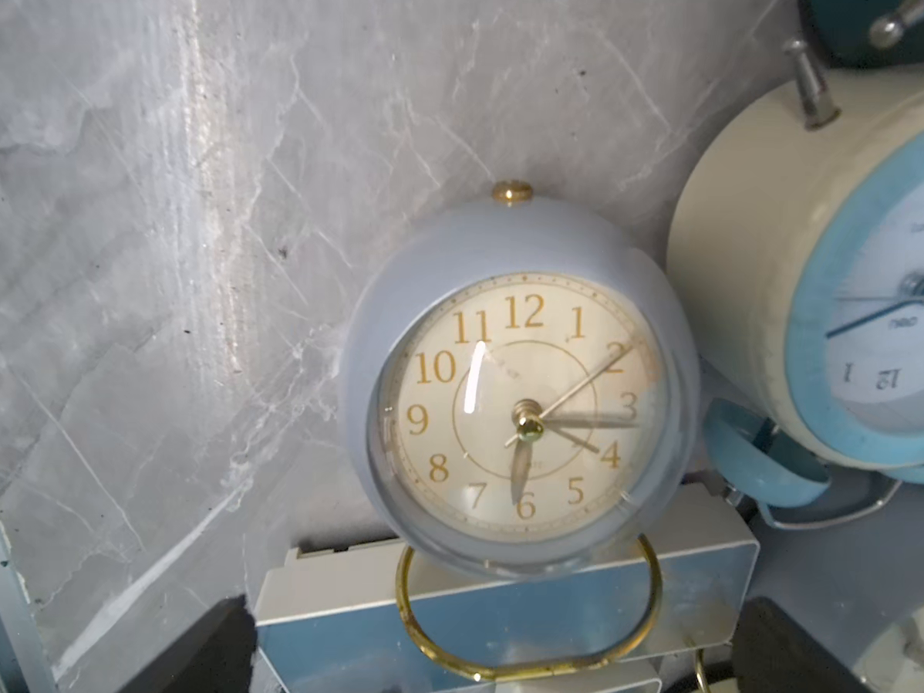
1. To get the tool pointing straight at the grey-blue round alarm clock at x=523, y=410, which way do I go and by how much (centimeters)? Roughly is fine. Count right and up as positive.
(1, 2)
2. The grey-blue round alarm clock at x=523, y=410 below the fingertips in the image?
no
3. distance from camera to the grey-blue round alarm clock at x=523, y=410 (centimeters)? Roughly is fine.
12
